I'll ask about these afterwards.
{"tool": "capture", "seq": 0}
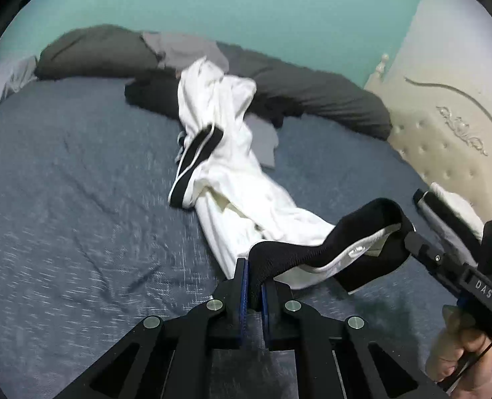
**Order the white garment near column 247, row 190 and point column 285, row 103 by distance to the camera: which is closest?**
white garment near column 247, row 190

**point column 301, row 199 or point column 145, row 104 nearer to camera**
point column 301, row 199

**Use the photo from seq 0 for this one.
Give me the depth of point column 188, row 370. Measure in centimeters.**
4.0

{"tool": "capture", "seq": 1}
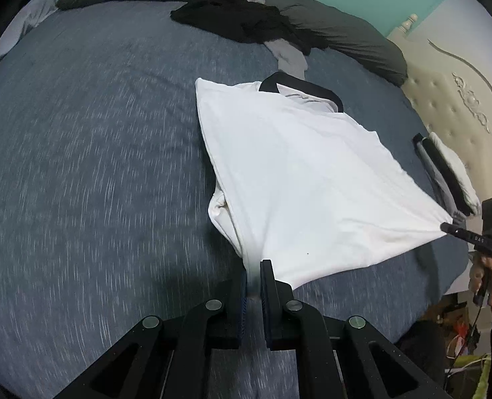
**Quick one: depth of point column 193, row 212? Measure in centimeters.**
21.4

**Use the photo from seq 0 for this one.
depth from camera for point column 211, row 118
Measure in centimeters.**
34.5

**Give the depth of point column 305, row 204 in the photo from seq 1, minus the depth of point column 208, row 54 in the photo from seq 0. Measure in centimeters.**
-36.5

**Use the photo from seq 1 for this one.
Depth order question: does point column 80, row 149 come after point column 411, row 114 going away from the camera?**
No

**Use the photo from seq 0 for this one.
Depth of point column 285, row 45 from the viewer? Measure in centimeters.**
85.8

